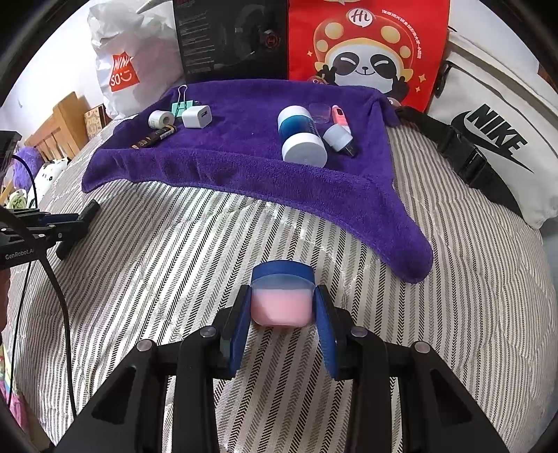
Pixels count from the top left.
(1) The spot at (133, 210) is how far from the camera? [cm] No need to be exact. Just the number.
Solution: 17
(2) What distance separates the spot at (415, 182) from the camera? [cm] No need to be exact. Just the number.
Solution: 18
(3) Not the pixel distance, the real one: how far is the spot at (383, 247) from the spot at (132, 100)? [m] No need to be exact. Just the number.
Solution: 0.49
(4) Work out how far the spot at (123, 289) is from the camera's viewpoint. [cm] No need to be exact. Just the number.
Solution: 13
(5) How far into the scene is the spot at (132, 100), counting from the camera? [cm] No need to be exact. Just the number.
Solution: 29
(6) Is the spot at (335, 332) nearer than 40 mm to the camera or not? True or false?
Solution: False
